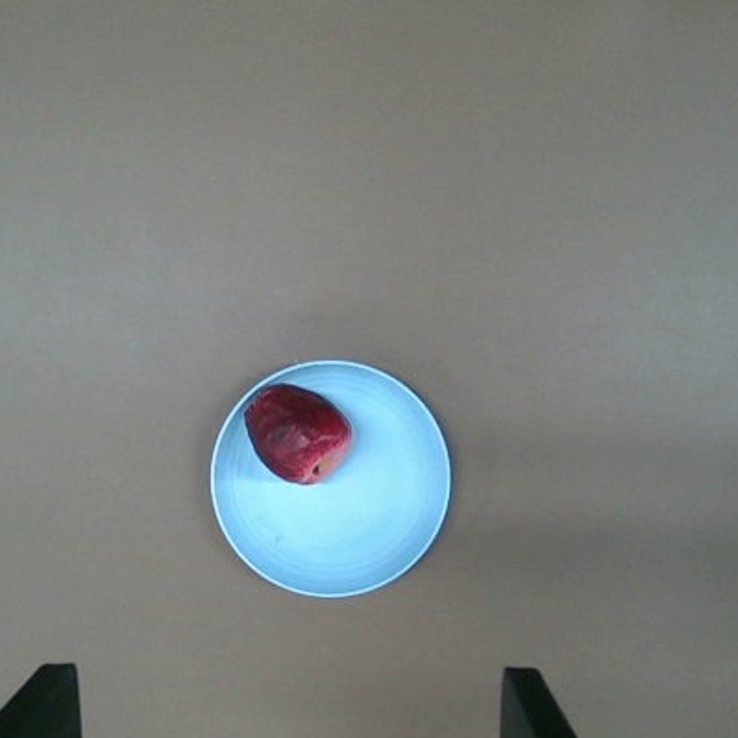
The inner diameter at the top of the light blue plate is 18.7 cm.
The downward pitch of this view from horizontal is 87°.
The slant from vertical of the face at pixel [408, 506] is 69°.
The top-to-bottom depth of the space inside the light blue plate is 2.0 cm.
